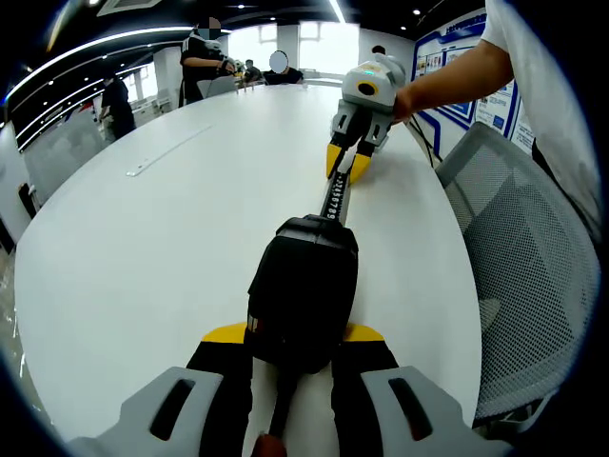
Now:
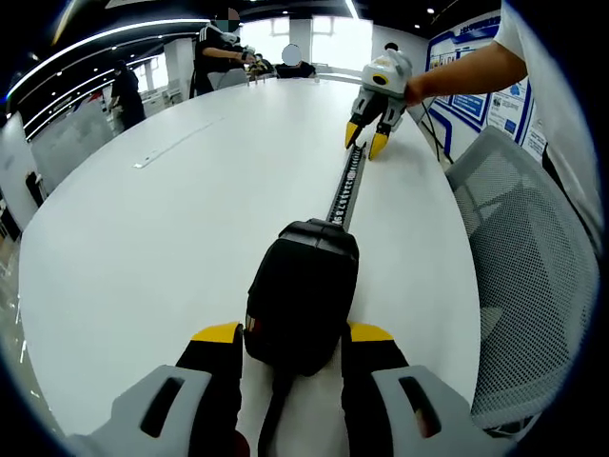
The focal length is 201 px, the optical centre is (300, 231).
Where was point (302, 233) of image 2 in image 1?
[300, 230]
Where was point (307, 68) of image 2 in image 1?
[295, 74]
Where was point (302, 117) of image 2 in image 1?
[291, 123]
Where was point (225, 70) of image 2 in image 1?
[214, 78]
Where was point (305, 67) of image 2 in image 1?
[293, 73]
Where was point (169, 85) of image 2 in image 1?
[159, 94]
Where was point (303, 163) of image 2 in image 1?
[294, 167]
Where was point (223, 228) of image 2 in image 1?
[218, 233]
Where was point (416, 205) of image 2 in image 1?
[407, 203]
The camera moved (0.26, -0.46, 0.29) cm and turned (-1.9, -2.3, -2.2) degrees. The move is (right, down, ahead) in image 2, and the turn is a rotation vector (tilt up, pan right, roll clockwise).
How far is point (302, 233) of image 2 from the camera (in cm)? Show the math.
Match in image 1: (300, 230)
Lens distortion: small
With the camera's turn undone = (300, 230) rotated by (1.9, 2.3, 2.2) degrees = (308, 223)
Parallax in y = 223 - 233 = -10 px
Pixels from centre = 223 - 231 = -8 px
Depth = (focal length · move down - pixels from centre · move ahead) / parallax = (201 · (-0.46) - (-8) · 0.29) / (-10) = (-92.46 - (-2.32)) / (-10) = -90.14 / (-10) = 9.0 cm
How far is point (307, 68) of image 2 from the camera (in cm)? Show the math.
Match in image 1: (295, 74)
Lens distortion: too large to triangulate
Depth by eye ≈ 160.6 cm
